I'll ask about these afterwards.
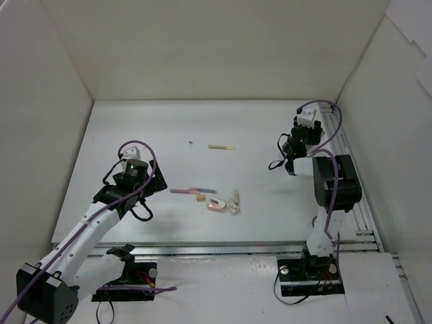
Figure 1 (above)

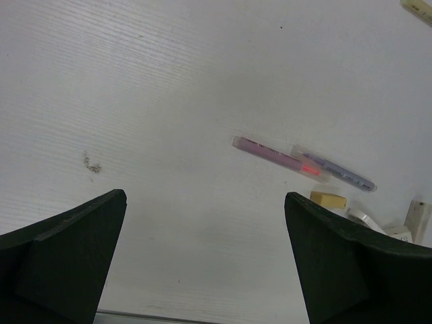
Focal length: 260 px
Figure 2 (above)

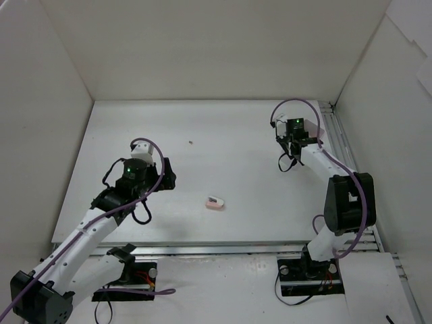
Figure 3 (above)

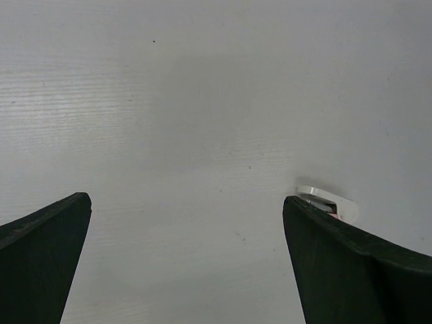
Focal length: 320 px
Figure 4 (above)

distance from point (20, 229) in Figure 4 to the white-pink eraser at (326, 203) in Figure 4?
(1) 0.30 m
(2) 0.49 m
(1) 0.30 m

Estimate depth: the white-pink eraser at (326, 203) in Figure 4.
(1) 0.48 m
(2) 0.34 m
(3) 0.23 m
(2) 0.34 m

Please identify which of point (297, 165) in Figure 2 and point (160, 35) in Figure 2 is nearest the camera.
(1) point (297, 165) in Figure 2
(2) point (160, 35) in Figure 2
(2) point (160, 35) in Figure 2

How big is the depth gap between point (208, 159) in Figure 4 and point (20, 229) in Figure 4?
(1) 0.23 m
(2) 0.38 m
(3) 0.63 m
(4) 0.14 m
(1) 0.23 m

